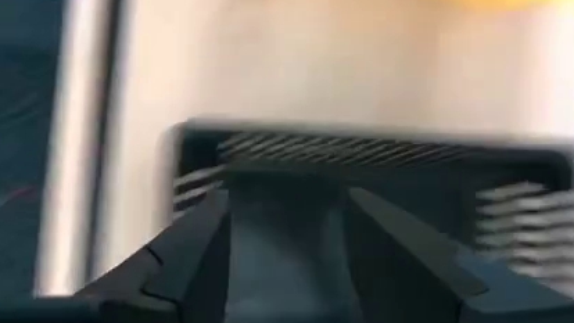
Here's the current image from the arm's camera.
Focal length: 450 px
1. Distance of the surface at column 272, row 97 from the lens? Use a full sentence.
From the viewpoint of this photo, the surface at column 272, row 97 is 221 millimetres away.
2. Does the surface at column 283, row 226 lie beyond 110 millimetres of the camera? Write 1 for yes and 0 for no.
1
3. what is distance of the surface at column 155, row 97 to the camera
Use a full sentence.
The camera is separated from the surface at column 155, row 97 by 218 millimetres.
4. Is the surface at column 369, row 56 more than 100 millimetres from where the picture was taken? Write 1 for yes and 0 for no.
1
5. Find the depth of the surface at column 131, row 65. Use a full sentence.
In this image, the depth of the surface at column 131, row 65 is roughly 218 millimetres.
6. How far is the surface at column 229, row 180 from me, looking through this camera? Use a full sentence.
The surface at column 229, row 180 appears at a camera distance of 225 millimetres.
